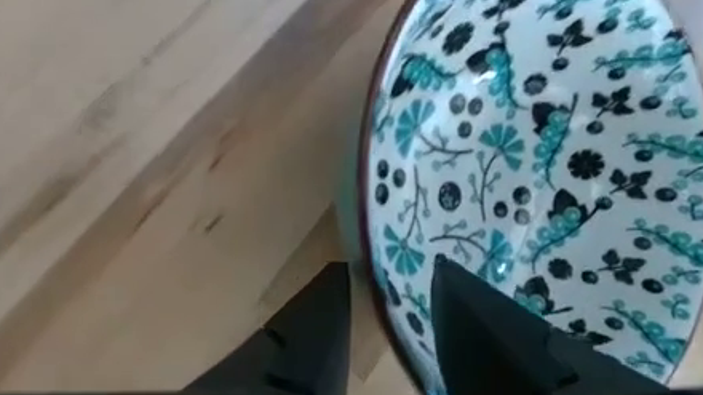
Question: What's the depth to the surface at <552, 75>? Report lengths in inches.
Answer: about 5.7 in

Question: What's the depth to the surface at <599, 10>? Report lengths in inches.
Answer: about 5.1 in

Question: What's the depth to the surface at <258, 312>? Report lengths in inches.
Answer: about 5.2 in

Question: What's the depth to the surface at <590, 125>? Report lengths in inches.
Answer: about 5.9 in

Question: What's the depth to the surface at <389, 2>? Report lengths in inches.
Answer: about 6.0 in

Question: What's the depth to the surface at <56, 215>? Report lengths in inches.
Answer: about 4.3 in

